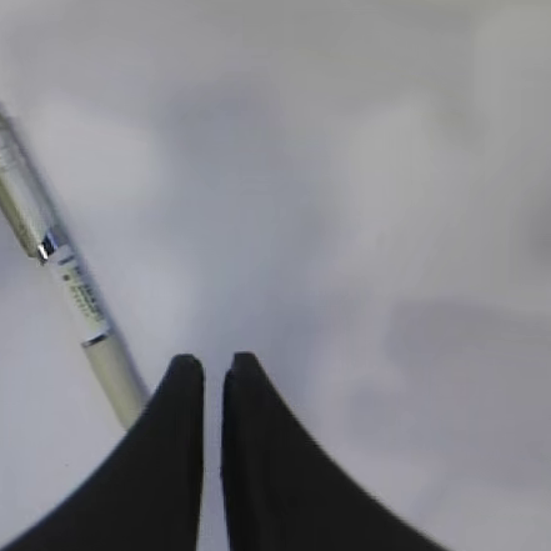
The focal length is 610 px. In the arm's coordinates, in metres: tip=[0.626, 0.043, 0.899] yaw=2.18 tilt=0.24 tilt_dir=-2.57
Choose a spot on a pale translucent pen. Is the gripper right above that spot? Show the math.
Pale translucent pen: at (11, 180)
Where the gripper would land: (201, 261)
Gap right in the picture: about -0.067 m
Gap up in the picture: about 0.030 m
Picture right, in the arm's axes = (cos(yaw), sin(yaw)) = (cos(2.18), sin(2.18)) = (-0.572, 0.820)
Picture up, in the arm's axes = (-sin(yaw), cos(yaw)) = (-0.820, -0.572)
Move = gap right * picture right + gap up * picture up = -0.067 * (-0.572, 0.820) + 0.030 * (-0.820, -0.572) = (0.014, -0.072) m
Goal = tip + move = (0.626, 0.043) + (0.014, -0.072) = (0.640, -0.029) m
Length of the move = sqrt(0.014^2 + (-0.072)^2) = 0.073 m
Lined up (within 0.02 m)? 0.073 >= 0.02, so no
